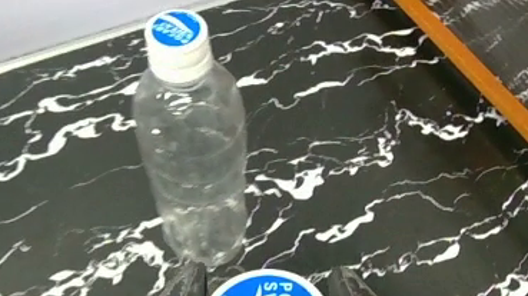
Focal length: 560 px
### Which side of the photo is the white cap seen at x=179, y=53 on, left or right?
left

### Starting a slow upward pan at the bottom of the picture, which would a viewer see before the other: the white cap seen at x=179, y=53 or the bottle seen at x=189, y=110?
the bottle

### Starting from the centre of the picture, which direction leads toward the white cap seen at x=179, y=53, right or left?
left

